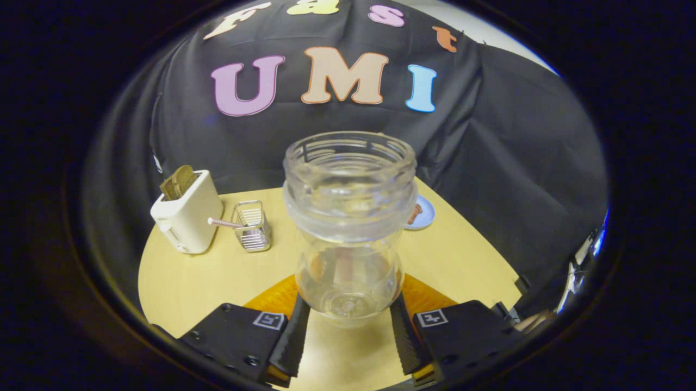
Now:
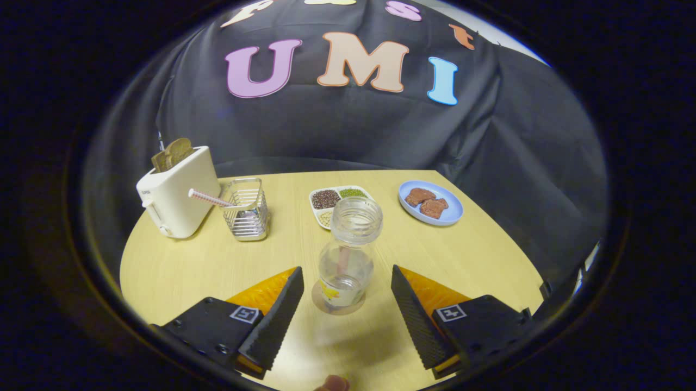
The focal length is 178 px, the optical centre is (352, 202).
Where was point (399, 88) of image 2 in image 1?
[378, 100]
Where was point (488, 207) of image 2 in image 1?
[468, 205]
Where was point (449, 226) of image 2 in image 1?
[422, 229]
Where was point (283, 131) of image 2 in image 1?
[272, 147]
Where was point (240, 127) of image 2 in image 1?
[232, 144]
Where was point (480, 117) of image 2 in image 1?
[458, 120]
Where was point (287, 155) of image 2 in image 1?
[278, 168]
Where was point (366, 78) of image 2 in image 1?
[346, 93]
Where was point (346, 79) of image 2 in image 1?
[327, 95]
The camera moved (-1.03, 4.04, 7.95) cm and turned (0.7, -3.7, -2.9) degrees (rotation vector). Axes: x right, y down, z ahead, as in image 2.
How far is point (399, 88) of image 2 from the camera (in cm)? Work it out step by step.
Same point in image 1: (378, 100)
Lens distortion: too large to triangulate
Estimated depth ≈ 56.1 cm
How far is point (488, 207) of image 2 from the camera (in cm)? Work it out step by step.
Same point in image 1: (468, 205)
Lens distortion: too large to triangulate
Estimated depth ≈ 87.2 cm
